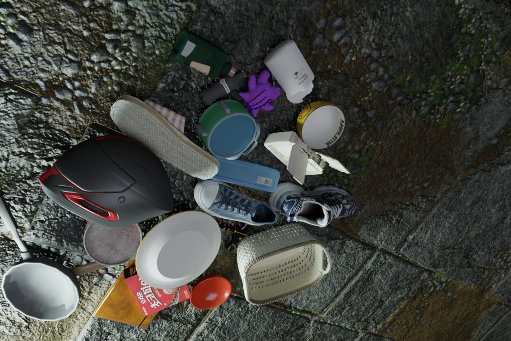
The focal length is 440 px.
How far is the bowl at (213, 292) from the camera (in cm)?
124.4
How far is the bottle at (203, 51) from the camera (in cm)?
88.7
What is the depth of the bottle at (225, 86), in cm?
94.3
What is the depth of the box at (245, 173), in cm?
108.5
